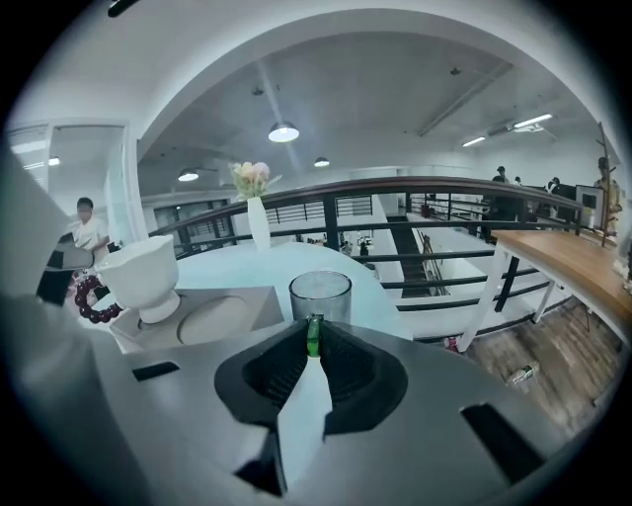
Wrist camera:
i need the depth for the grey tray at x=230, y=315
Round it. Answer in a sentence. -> The camera is separated from the grey tray at x=230, y=315 by 13 cm.
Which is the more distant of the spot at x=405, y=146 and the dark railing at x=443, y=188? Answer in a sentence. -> Comparing how far the spot at x=405, y=146 and the dark railing at x=443, y=188 are from the camera, the farther is the spot at x=405, y=146.
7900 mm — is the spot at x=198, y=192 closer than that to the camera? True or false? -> True
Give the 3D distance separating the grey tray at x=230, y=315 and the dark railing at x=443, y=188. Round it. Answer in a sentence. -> The distance separating the grey tray at x=230, y=315 and the dark railing at x=443, y=188 is roughly 87 cm.
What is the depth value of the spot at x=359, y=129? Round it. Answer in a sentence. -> The distance between the lens and the spot at x=359, y=129 is 366 cm.
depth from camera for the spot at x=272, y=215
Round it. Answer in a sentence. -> The spot at x=272, y=215 has a depth from the camera of 618 cm.
